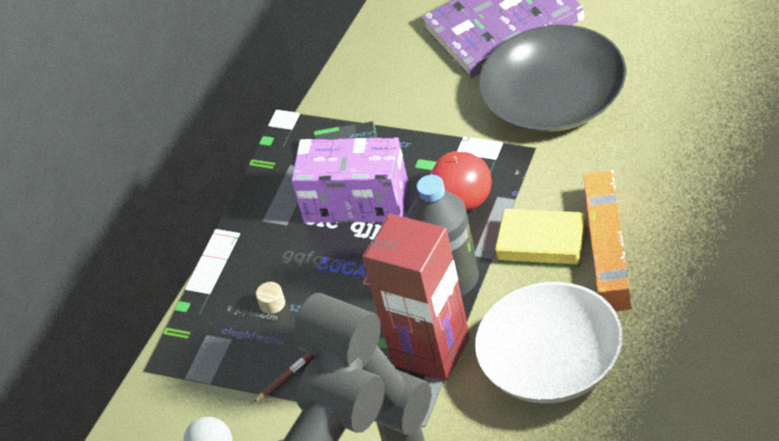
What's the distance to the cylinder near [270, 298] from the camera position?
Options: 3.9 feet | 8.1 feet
8.1 feet

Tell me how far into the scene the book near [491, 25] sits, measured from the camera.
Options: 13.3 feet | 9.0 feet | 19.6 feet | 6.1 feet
9.0 feet

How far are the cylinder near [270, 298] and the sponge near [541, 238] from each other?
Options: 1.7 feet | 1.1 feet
1.1 feet

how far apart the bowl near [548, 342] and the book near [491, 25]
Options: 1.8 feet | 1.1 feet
1.8 feet

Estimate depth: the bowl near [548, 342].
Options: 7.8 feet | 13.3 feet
7.8 feet

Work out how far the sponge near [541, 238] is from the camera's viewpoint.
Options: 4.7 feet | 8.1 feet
8.1 feet

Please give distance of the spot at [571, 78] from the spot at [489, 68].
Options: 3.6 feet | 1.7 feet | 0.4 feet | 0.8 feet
0.4 feet

